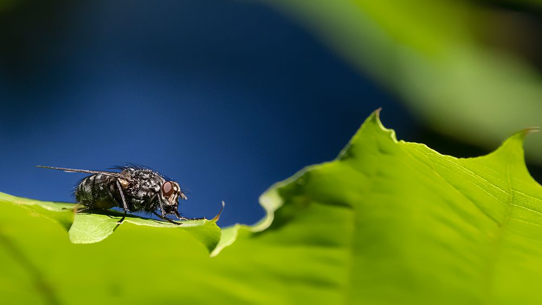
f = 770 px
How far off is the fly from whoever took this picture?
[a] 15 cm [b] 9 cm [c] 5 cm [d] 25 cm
[c] 5 cm
